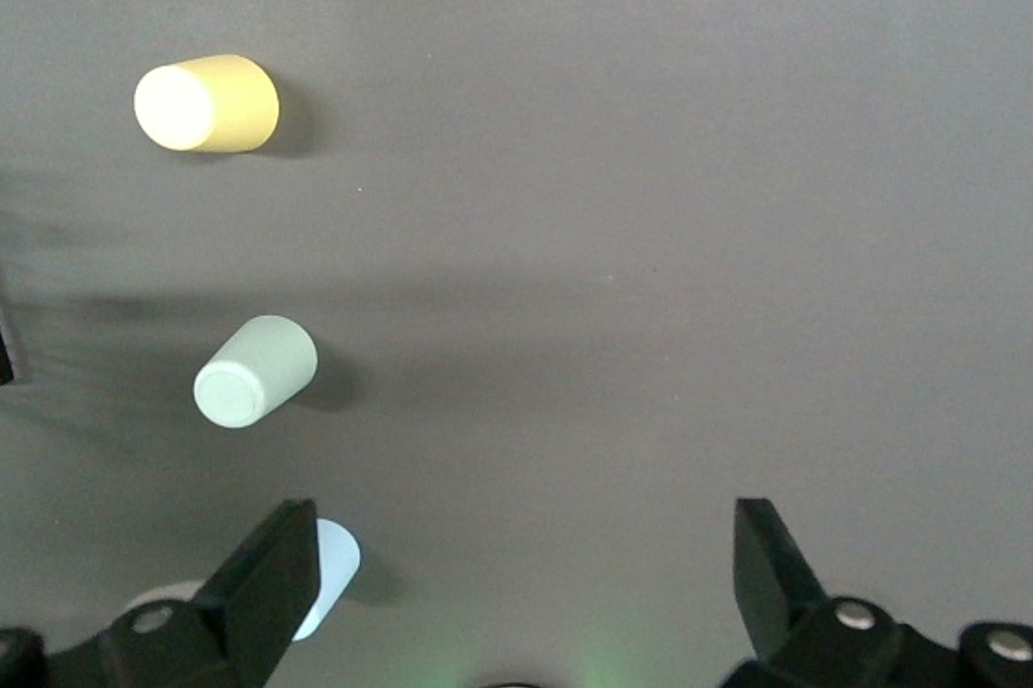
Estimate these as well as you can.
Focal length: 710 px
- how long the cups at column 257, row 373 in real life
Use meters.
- 0.104 m.
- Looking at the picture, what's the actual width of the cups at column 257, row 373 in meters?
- 0.066 m.
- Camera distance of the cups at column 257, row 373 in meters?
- 0.542 m.
